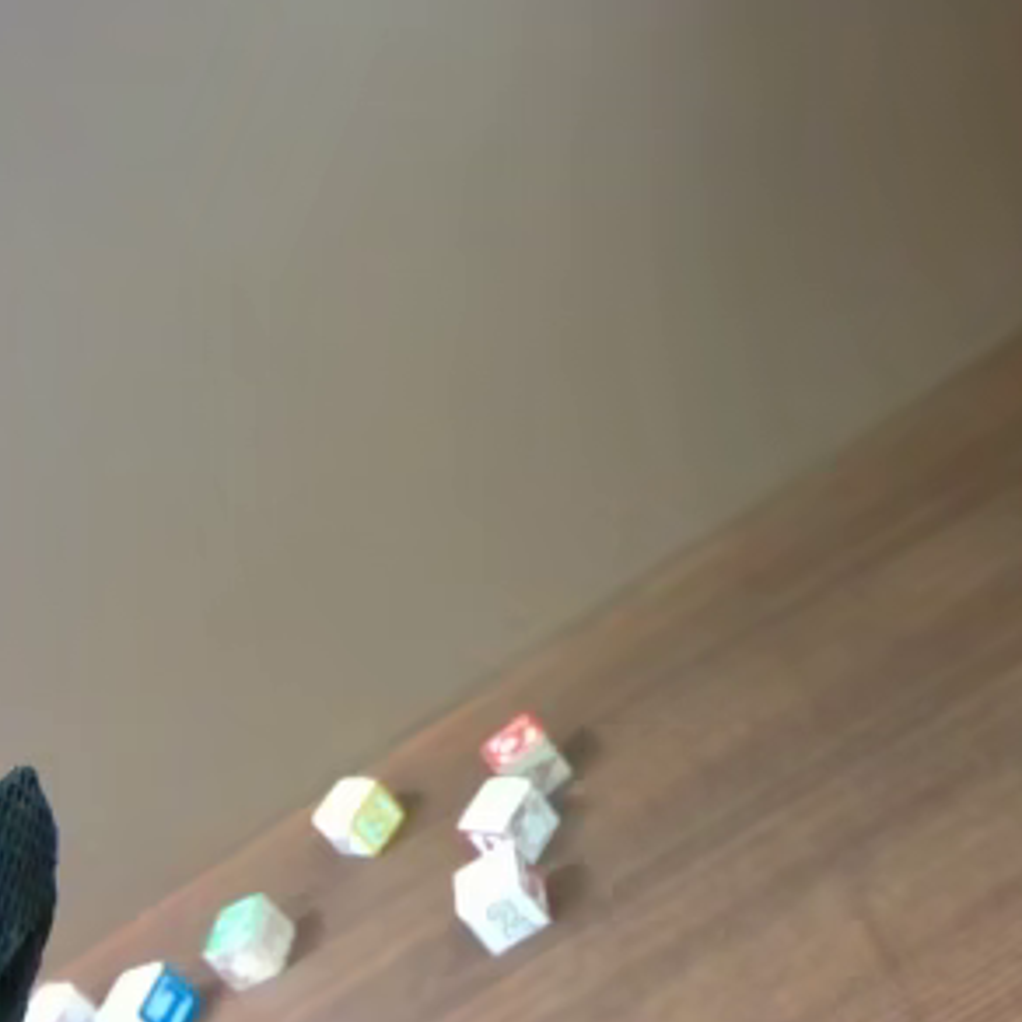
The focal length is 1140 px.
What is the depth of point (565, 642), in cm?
69.6
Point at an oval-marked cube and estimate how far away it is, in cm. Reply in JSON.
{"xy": [250, 939], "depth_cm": 56.7}
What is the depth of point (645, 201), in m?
0.647
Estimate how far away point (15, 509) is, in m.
0.618
